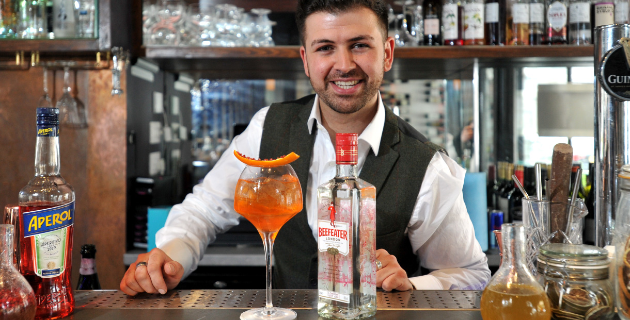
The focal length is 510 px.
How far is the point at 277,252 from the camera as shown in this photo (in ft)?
5.02

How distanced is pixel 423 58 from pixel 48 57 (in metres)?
1.52

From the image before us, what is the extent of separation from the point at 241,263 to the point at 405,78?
3.98 ft

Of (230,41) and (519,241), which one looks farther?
(230,41)

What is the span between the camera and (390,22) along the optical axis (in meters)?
2.28

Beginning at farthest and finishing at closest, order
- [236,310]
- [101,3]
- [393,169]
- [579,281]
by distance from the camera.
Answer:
[101,3], [393,169], [236,310], [579,281]

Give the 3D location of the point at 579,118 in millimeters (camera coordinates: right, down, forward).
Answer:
(1213, -190, 2340)

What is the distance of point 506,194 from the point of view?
2238mm

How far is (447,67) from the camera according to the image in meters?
2.34

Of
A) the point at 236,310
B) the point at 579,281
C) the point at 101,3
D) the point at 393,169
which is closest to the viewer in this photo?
the point at 579,281

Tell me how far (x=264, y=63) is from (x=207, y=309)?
64.1 inches

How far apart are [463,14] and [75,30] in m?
1.56

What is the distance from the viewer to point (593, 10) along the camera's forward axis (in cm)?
210

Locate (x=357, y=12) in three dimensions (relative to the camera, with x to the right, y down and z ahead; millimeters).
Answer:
(110, -383, 1315)

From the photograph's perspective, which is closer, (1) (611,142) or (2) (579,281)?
(2) (579,281)

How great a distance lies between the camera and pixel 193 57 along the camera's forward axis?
6.84 feet

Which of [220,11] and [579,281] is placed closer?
[579,281]

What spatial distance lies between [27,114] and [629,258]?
7.16 feet

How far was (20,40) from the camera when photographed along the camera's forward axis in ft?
6.54

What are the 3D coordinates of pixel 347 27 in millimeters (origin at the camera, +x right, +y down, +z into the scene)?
(82, -339, 1300)

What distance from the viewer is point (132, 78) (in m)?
2.14

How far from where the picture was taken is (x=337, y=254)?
701mm

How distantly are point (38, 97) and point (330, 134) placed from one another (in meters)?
1.33
